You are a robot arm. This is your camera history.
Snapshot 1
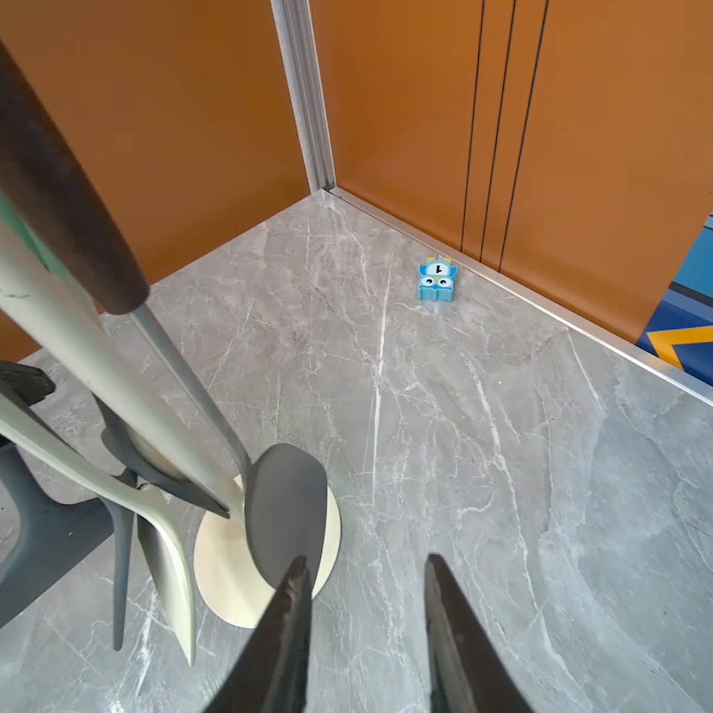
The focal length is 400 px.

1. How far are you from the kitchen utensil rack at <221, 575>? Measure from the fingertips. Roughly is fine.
33 cm
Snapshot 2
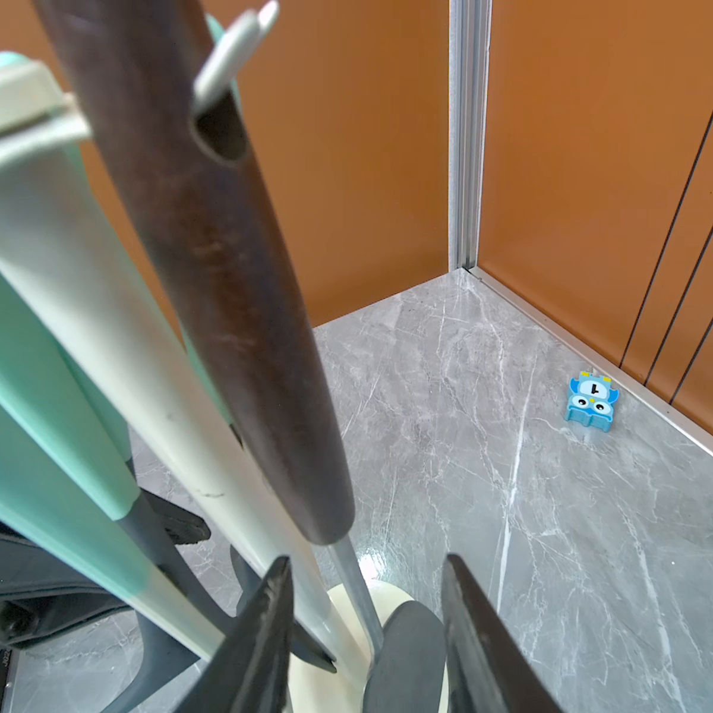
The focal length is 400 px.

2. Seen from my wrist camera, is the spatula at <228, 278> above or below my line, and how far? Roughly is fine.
up: 7 cm
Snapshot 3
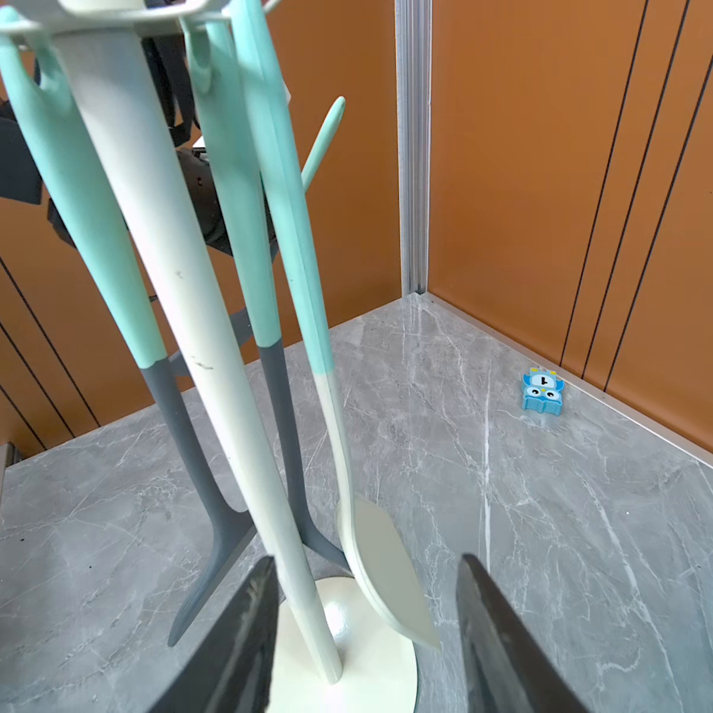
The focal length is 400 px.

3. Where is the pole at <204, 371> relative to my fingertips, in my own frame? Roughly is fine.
left: 6 cm; up: 2 cm; forward: 6 cm
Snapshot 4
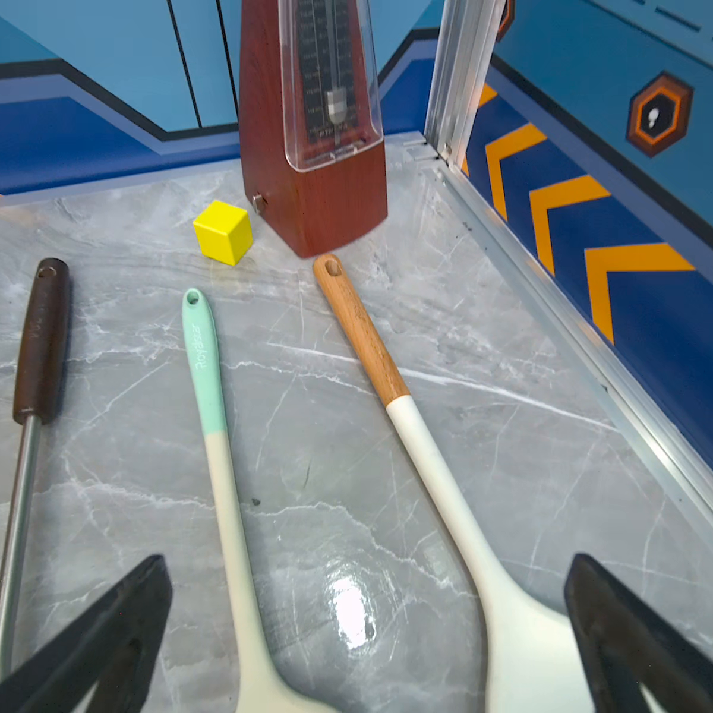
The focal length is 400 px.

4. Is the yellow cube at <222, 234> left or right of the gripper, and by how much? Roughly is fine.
left: 11 cm
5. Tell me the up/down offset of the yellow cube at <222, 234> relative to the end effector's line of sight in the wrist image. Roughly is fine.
up: 3 cm
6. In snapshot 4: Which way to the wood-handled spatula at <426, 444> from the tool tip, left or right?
right
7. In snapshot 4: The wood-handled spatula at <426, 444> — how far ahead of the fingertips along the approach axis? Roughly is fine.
12 cm
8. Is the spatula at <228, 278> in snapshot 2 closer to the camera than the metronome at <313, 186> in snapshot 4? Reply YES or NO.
YES
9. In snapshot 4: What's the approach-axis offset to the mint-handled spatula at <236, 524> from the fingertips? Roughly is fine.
8 cm
